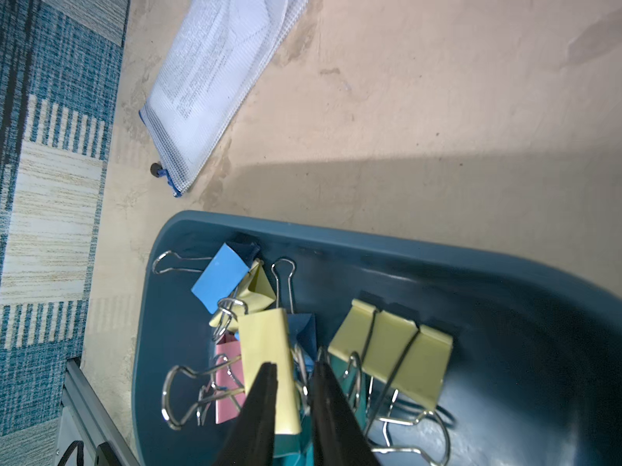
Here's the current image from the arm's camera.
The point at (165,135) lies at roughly 288mm from the camera.
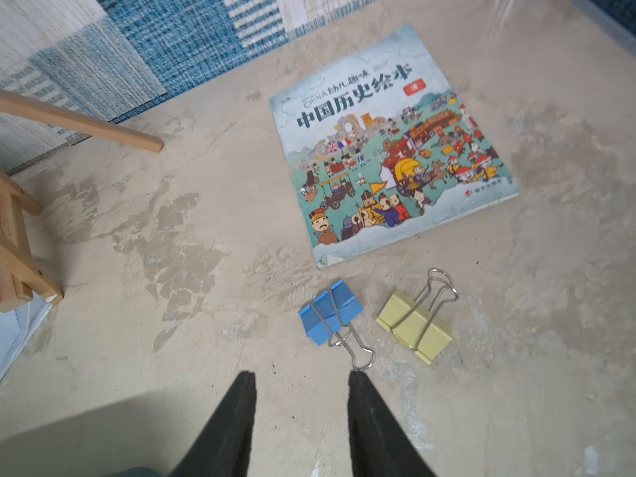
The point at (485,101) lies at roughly 299mm from the camera.
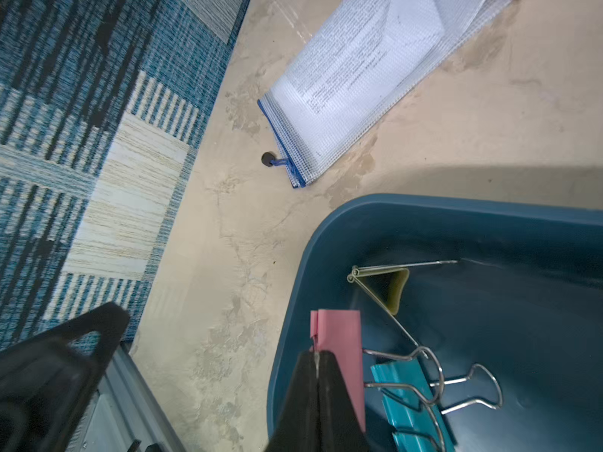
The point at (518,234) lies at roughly 114mm from the camera.
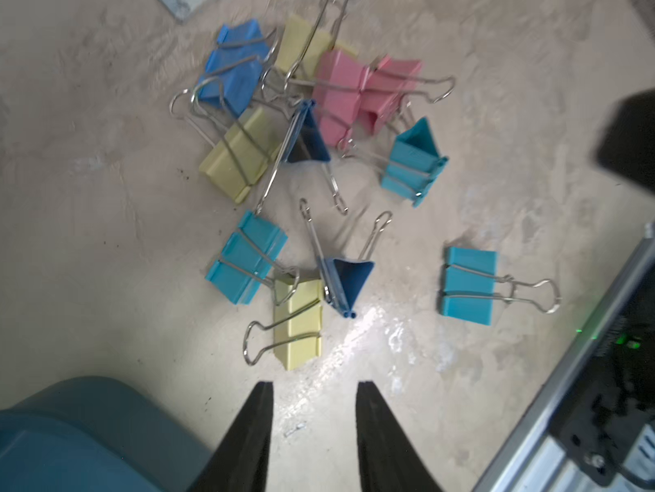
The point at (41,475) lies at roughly 150mm from the camera.
